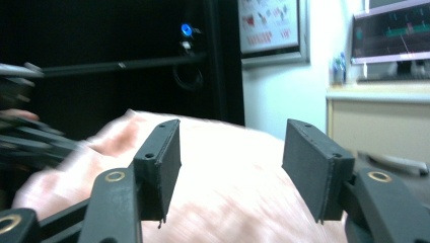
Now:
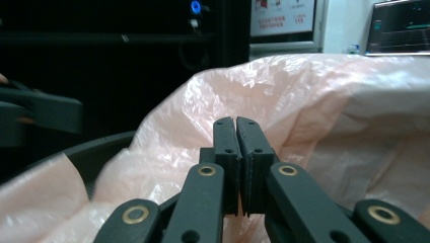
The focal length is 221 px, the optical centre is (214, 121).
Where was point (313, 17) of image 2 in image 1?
[298, 32]
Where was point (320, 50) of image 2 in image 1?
[308, 60]
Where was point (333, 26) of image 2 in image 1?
[317, 39]
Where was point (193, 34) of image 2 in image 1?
[186, 56]
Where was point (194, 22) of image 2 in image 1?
[186, 44]
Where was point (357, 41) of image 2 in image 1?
[342, 49]
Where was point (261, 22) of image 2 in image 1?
[249, 39]
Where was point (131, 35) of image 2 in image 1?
[127, 62]
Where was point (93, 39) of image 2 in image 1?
[92, 69]
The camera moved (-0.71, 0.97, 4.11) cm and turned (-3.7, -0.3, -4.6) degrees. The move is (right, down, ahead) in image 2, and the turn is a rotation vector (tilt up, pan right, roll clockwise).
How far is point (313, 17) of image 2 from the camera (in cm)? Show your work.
Same point in image 1: (298, 32)
Lens distortion: small
Corrected for the turn = (298, 32) rotated by (3.7, 0.3, 4.6) degrees = (309, 22)
Disparity in y = 22 - 17 = 5 px, too small to triangulate
Depth by eye: about 136.2 cm
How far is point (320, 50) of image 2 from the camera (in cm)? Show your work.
Same point in image 1: (308, 60)
Lens distortion: small
Corrected for the turn = (308, 60) rotated by (3.7, 0.3, 4.6) degrees = (316, 52)
Disparity in x = 316 - 320 = -4 px, too small to triangulate
Depth by eye: about 138.4 cm
